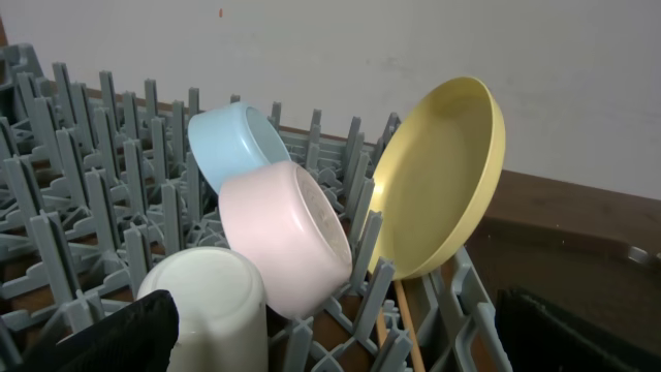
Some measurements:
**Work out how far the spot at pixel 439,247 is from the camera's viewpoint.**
The camera is 236 mm from the spot at pixel 439,247.

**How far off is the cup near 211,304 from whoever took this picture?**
Maybe 152 mm.

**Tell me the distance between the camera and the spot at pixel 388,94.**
About 580 mm.

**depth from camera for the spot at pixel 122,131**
Somewhere near 452 mm.

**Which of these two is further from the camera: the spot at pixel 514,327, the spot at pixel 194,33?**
The spot at pixel 194,33 is more distant.

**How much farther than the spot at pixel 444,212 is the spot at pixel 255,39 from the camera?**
It's 279 mm farther away.

